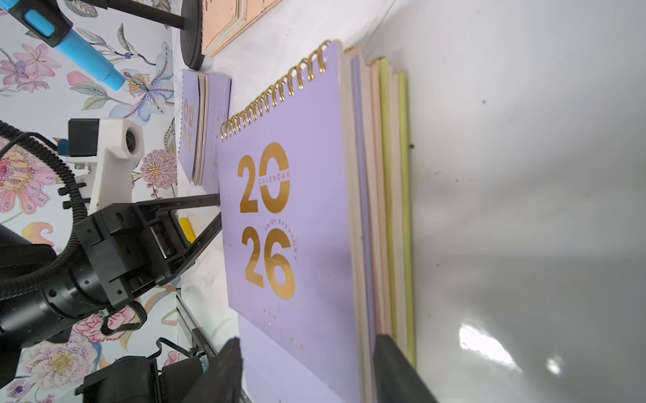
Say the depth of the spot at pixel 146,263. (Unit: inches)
7.8 inches.

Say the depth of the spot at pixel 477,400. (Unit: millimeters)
108 millimeters.

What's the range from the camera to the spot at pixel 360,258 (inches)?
4.2 inches.

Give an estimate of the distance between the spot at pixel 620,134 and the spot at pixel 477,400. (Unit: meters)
0.097 meters.

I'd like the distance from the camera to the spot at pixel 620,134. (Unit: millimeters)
79 millimeters.

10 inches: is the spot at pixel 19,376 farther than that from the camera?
Yes.

